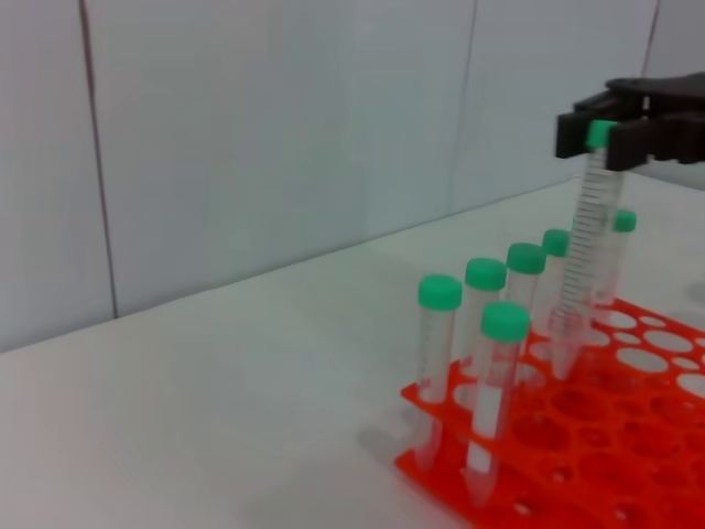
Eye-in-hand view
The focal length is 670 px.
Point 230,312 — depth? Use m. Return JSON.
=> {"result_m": 0.535}
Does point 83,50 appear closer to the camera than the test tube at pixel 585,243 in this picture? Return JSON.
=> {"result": false}
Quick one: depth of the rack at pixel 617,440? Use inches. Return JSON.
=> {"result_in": 13.4}
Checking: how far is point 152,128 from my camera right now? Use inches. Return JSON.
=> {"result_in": 19.3}
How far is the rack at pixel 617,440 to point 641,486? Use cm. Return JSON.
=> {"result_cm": 3.1}
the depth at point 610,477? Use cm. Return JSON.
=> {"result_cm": 32.3}
